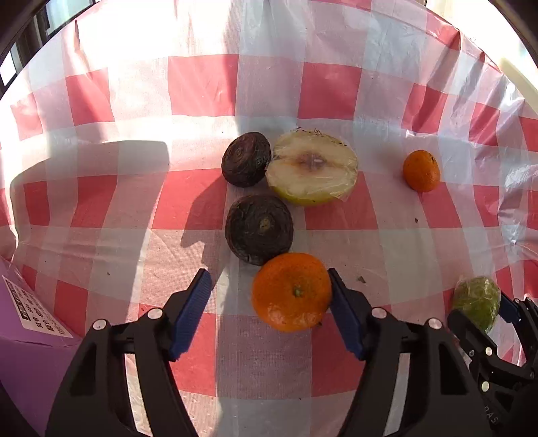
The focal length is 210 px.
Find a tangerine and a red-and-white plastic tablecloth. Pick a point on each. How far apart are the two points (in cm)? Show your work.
Tangerine: at (291, 291), depth ≈ 8.9 cm
Red-and-white plastic tablecloth: at (201, 87), depth ≈ 13.1 cm
Gap across the image ≈ 14.8 cm
Depth gap = 13.1 − 8.9 = 4.2 cm
Distance = √(gap across the image² + depth gap²) = √(14.8² + 4.2²) = 15.4 cm
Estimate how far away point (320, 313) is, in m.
0.090
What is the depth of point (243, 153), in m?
0.136
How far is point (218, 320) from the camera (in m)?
0.111
